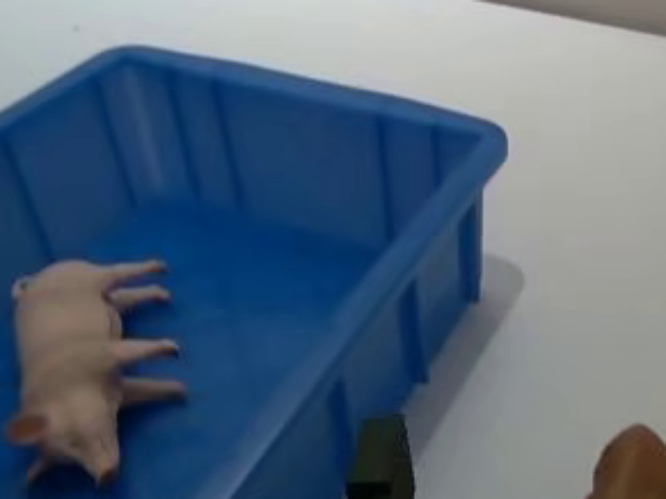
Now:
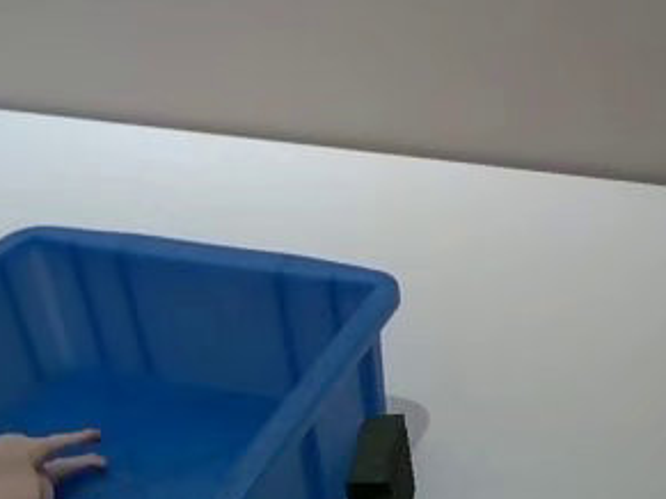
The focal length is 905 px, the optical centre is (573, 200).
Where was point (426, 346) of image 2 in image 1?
[523, 206]
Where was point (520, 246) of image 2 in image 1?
[625, 110]
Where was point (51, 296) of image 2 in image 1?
[144, 120]
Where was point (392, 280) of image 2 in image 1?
[500, 131]
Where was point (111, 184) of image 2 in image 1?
[204, 11]
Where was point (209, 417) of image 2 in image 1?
[299, 258]
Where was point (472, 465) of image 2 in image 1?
[567, 334]
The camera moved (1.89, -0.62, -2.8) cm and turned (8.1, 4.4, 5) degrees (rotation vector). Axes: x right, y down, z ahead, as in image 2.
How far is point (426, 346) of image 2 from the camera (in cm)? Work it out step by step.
Match in image 1: (523, 206)
Lens distortion: small
With the camera's turn undone = (523, 206) rotated by (-8.1, -4.4, -5) degrees = (458, 343)
Parallax in x = 458 - 426 = 32 px
Pixels from centre = 458 - 573 = -115 px
Depth = (focal length * move right - pixels from centre * move ahead) / parallax = (905 * 1.89 - (-115) * (-2.8)) / 32 = (1710.45 - 322) / 32 = 1388.45 / 32 = 43.4 cm
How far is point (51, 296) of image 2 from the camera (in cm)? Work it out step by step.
Match in image 1: (144, 120)
Lens distortion: small
With the camera's turn undone = (144, 120) rotated by (-8.1, -4.4, -5) degrees = (55, 290)
Parallax in y = 290 - 296 = -6 px, too small to triangulate
Depth: about 38.9 cm
